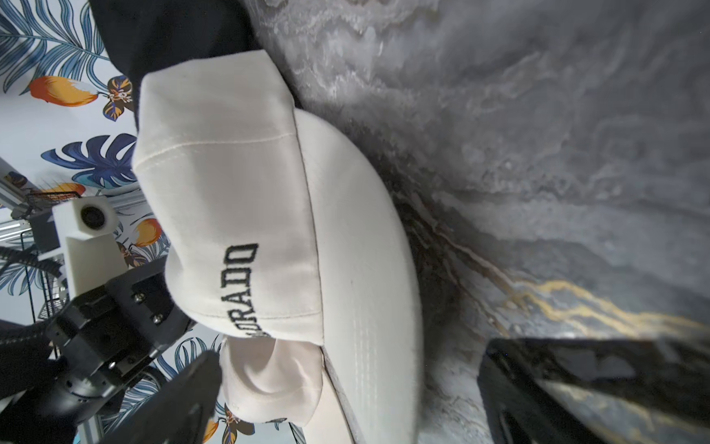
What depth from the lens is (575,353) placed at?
74 millimetres

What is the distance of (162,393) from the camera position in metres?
0.075

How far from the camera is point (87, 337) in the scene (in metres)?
0.212

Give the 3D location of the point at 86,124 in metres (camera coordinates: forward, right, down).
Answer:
(0.561, -0.565, -0.192)

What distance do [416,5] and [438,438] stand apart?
175mm

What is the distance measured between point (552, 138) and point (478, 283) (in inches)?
1.89

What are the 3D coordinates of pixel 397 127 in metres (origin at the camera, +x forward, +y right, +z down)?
(0.102, 0.016, -0.033)

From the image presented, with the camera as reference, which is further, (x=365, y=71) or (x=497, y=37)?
(x=365, y=71)

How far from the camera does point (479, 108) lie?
74 mm

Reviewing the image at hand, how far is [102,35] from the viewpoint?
216 mm

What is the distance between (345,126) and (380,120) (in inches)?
1.04

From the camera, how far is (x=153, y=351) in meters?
0.231

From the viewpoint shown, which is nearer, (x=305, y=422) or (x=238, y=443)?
(x=305, y=422)

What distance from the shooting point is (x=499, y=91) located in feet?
0.225

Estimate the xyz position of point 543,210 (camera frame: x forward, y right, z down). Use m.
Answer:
(0.069, 0.047, -0.003)

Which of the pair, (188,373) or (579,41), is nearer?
(579,41)

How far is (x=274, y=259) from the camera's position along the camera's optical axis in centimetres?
13.3

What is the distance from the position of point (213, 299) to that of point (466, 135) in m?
0.131

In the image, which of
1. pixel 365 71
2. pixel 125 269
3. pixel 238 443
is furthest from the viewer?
pixel 238 443

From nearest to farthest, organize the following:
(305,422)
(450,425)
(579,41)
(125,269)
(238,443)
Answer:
(579,41)
(450,425)
(125,269)
(305,422)
(238,443)

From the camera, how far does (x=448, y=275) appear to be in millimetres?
103

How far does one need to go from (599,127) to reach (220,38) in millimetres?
206

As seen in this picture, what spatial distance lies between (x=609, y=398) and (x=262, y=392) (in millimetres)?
271
